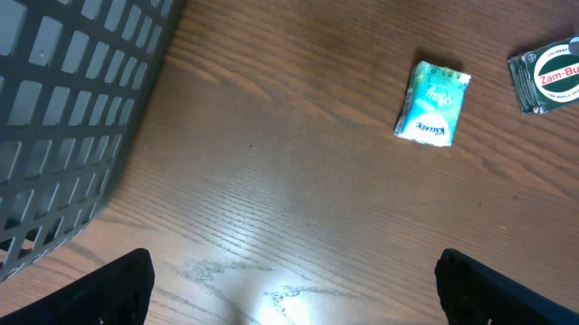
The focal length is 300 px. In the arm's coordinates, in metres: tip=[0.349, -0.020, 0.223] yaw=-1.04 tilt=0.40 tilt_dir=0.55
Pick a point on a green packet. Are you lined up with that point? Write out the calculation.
Green packet: pixel (544, 69)
Going straight down, the gripper lands at: (293, 181)
Offset right in the picture ~ 0.245 m
Offset up in the picture ~ 0.118 m
Picture right, in the arm's axes = (cos(yaw), sin(yaw)) = (cos(-1.04), sin(-1.04)) = (0.506, -0.862)
Picture up, in the arm's axes = (-sin(yaw), cos(yaw)) = (0.862, 0.506)
Move = offset right * picture right + offset up * picture up = 0.245 * (0.506, -0.862) + 0.118 * (0.862, 0.506) = (0.226, -0.151) m
New position = tip + move = (0.349, -0.020) + (0.226, -0.151) = (0.575, -0.171) m
Distance to move = sqrt(0.226**2 + (-0.151)**2) = 0.272 m
Lined up (within 0.02 m)? 0.272 >= 0.02, so no
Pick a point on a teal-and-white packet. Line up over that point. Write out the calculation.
Teal-and-white packet: pixel (435, 94)
Going straight down, the gripper lands at: (293, 181)
Offset right in the picture ~ 0.137 m
Offset up in the picture ~ 0.091 m
Picture right, in the arm's axes = (cos(yaw), sin(yaw)) = (cos(-1.04), sin(-1.04)) = (0.506, -0.862)
Picture up, in the arm's axes = (-sin(yaw), cos(yaw)) = (0.862, 0.506)
Move = offset right * picture right + offset up * picture up = 0.137 * (0.506, -0.862) + 0.091 * (0.862, 0.506) = (0.148, -0.072) m
New position = tip + move = (0.349, -0.020) + (0.148, -0.072) = (0.497, -0.092) m
Distance to move = sqrt(0.148**2 + (-0.072)**2) = 0.165 m
Lined up before the move (within 0.02 m)? 0.165 >= 0.02, so no
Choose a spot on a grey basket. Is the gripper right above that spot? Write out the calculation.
Grey basket: pixel (83, 46)
Going straight down, the gripper lands at: (293, 181)
Offset right in the picture ~ -0.131 m
Offset up in the picture ~ 0.101 m
Picture right, in the arm's axes = (cos(yaw), sin(yaw)) = (cos(-1.04), sin(-1.04)) = (0.506, -0.862)
Picture up, in the arm's axes = (-sin(yaw), cos(yaw)) = (0.862, 0.506)
Move = offset right * picture right + offset up * picture up = -0.131 * (0.506, -0.862) + 0.101 * (0.862, 0.506) = (0.021, 0.164) m
New position = tip + move = (0.349, -0.020) + (0.021, 0.164) = (0.370, 0.144) m
Distance to move = sqrt(0.021**2 + 0.164**2) = 0.165 m
Lined up (within 0.02 m)? 0.165 >= 0.02, so no
